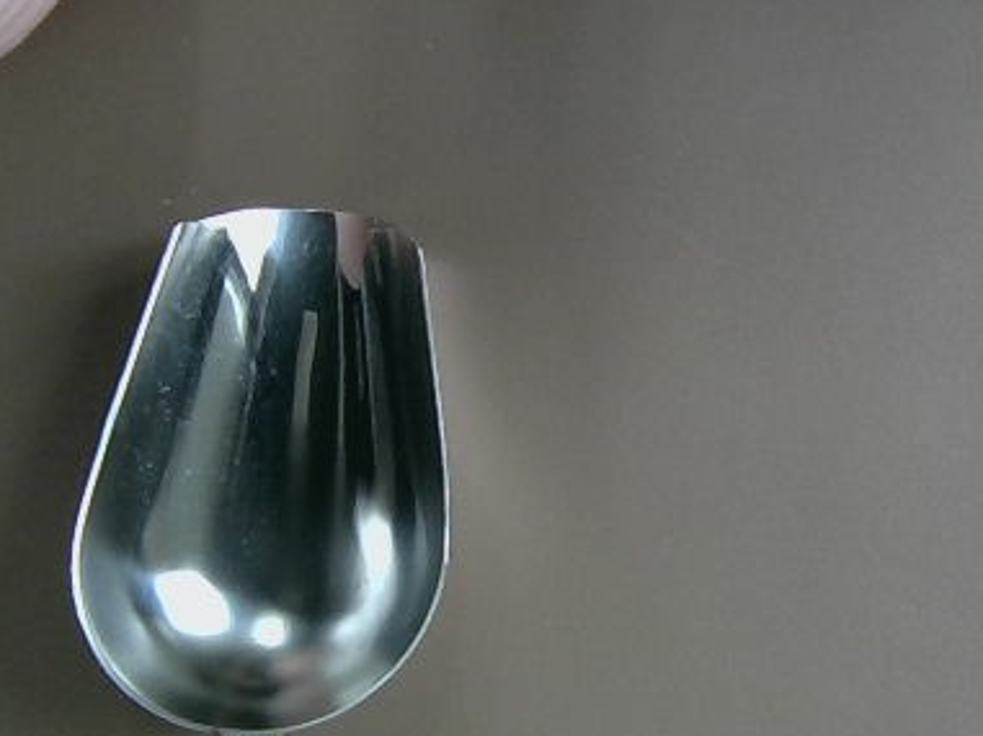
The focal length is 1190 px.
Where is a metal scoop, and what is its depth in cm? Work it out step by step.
Location: (261, 528)
Edge pixels: (72, 590), (381, 682)
Span in the image = √((381 − 72)² + (682 − 590)²) = 322 px
True span ≈ 8.5 cm
Distance from the camera = focal length × true span ÷ span in the image = 1190 × 8.5 ÷ 322 = 31.4 cm
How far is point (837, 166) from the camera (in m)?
0.355
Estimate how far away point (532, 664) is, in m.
0.357
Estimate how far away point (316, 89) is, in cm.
35.4
